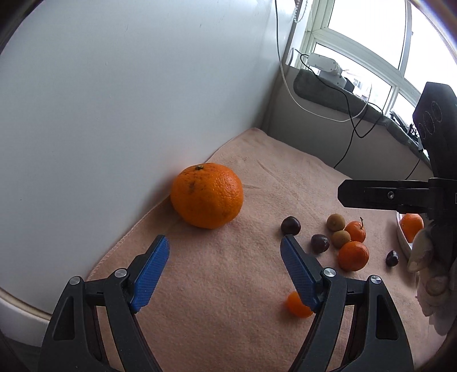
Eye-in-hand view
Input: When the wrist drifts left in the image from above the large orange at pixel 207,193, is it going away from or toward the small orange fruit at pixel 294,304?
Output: away from
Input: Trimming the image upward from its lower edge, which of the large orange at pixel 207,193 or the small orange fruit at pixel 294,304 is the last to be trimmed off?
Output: the large orange
